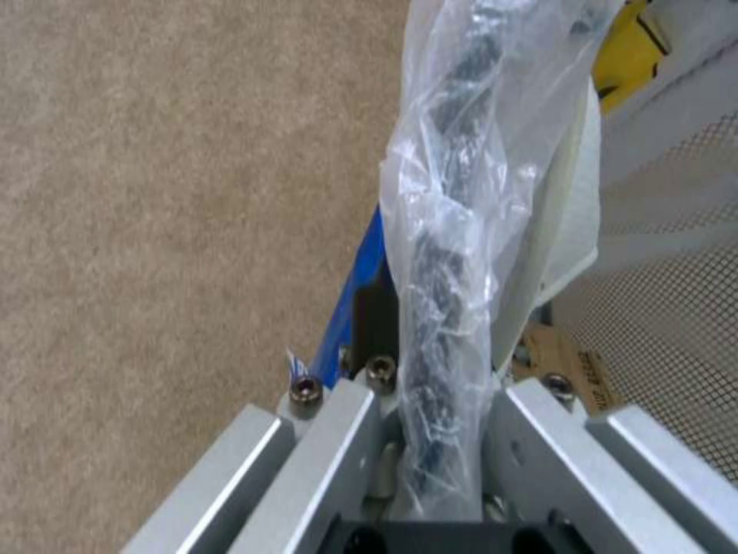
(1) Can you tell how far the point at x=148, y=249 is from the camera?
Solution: 39.8 centimeters
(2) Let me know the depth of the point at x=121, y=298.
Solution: 38.1 centimeters
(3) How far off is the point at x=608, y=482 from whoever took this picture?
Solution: 6.4 centimeters
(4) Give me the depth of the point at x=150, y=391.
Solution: 36.0 centimeters
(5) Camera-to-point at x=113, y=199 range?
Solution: 40.8 centimeters
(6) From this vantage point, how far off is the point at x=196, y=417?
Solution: 35.8 centimeters
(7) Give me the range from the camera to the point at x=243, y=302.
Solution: 39.2 centimeters
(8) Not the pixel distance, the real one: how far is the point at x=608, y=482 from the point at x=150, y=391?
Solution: 39.2 centimeters
